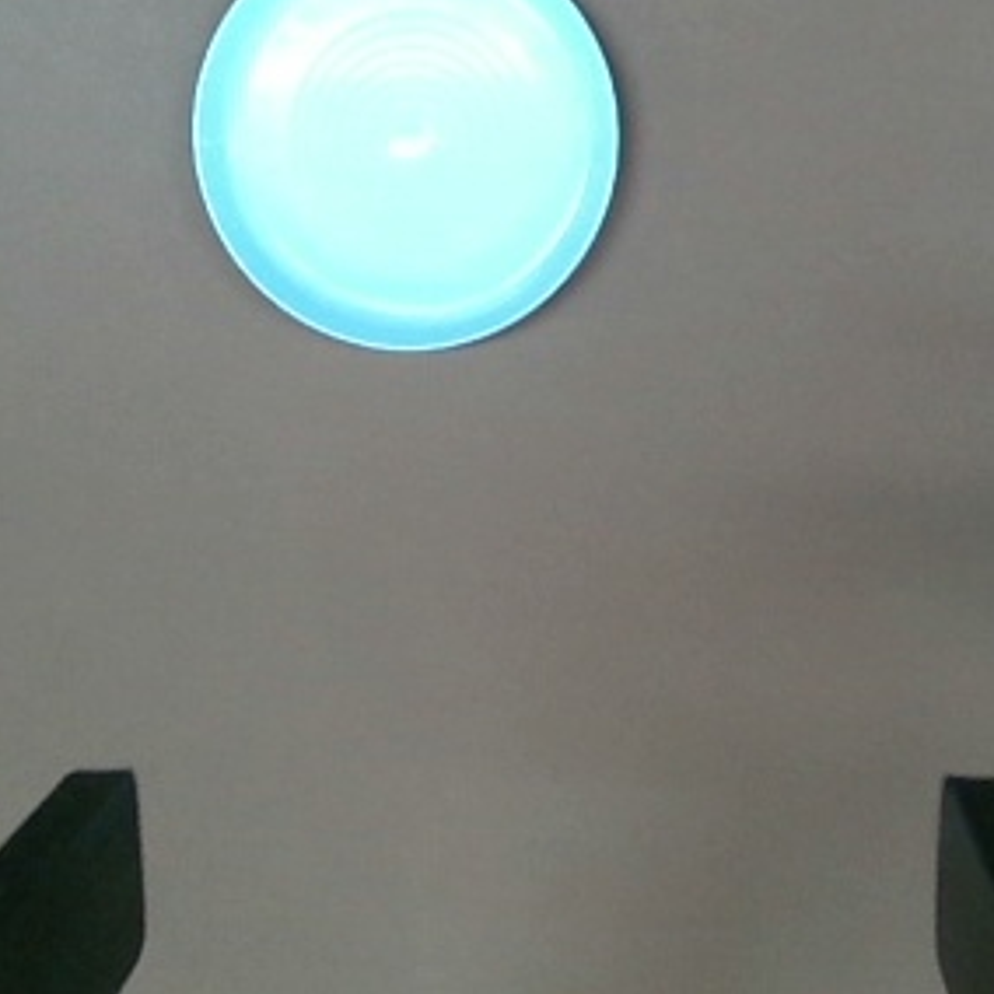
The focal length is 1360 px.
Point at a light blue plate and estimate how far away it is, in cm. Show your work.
Pixel: (407, 113)
Edge pixels: (194, 134), (617, 134)
Apparent size = 617 - 194 = 423 px
Actual size ≈ 18.5 cm
Depth = focal length · actual size / apparent size = 1360 · 18.5 / 423 = 59.5 cm
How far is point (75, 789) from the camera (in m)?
0.150
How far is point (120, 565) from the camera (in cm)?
63.6
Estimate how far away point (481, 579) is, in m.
0.629
